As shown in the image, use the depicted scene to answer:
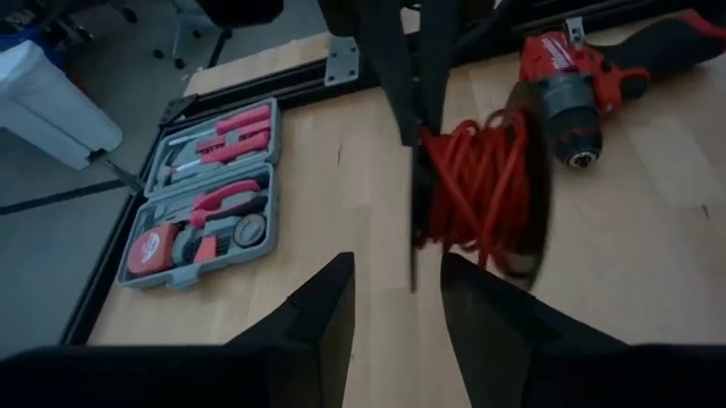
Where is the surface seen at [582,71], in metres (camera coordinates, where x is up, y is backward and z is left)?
(0.126, -0.338, -0.201)

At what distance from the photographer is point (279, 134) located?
500 mm

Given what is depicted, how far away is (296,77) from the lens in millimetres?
554

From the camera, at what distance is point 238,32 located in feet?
8.571

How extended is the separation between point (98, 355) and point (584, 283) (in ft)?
1.064

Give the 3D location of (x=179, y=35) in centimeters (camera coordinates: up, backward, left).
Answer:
(127.8, -271.1, 138.2)

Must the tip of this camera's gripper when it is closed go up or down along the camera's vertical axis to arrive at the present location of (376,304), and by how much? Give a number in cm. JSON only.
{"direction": "down", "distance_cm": 6.9}

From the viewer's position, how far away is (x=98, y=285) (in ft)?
1.465

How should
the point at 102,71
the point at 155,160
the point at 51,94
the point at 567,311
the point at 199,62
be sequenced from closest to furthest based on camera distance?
the point at 567,311 < the point at 155,160 < the point at 51,94 < the point at 199,62 < the point at 102,71

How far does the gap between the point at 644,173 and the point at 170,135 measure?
23.71 inches

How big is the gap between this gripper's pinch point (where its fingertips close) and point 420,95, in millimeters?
56

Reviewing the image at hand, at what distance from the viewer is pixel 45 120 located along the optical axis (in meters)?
1.999

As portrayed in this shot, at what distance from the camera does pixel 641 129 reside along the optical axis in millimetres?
343

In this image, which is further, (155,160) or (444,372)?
(155,160)

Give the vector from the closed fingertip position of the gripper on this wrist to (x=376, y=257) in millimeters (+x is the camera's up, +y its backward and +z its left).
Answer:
(-30, -251, 0)

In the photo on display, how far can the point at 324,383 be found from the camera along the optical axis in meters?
0.065

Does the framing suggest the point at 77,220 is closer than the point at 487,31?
No

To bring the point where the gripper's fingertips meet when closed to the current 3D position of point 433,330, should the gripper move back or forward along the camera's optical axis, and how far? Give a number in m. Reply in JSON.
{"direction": "forward", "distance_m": 0.196}

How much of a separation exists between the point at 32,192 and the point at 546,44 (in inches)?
117.43

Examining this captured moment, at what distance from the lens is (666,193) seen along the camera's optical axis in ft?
1.000

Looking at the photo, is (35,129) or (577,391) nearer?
(577,391)

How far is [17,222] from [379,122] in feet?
8.787

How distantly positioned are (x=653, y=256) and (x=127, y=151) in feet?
8.385

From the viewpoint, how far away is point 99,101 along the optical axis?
8.933 ft

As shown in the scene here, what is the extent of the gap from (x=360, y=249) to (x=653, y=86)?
337 millimetres

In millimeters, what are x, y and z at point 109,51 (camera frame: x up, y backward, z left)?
(1378, -3216, 2265)

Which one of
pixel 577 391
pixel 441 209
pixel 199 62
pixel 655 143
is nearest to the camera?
pixel 577 391
